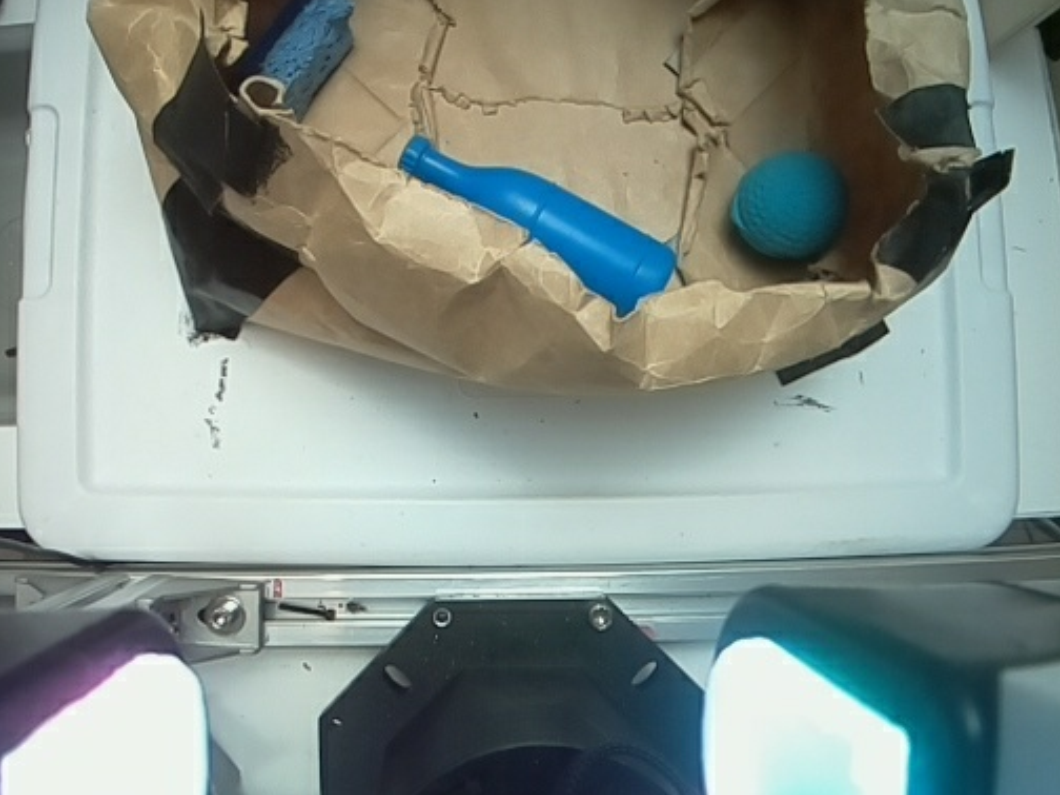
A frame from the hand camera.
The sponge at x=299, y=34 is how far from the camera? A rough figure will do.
10 in.
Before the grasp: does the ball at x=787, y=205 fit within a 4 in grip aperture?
Yep.
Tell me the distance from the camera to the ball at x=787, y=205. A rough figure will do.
10 in.
